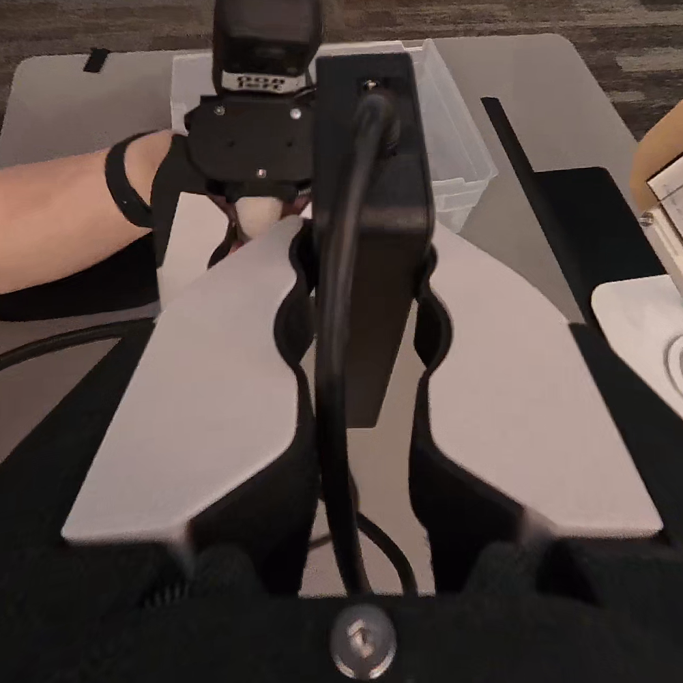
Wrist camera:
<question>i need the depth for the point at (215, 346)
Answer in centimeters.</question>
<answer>I'd estimate 9.3 centimeters.</answer>
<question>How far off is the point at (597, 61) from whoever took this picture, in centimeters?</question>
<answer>Estimated at 187.5 centimeters.</answer>
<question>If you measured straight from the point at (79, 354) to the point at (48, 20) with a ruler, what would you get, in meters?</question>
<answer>My estimate is 1.881 meters.</answer>
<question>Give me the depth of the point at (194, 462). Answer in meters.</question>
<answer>Its depth is about 0.076 meters.</answer>
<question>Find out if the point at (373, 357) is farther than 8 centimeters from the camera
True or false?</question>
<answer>True</answer>
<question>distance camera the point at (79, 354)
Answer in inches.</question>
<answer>The camera is 19.6 inches from the point at (79, 354).</answer>
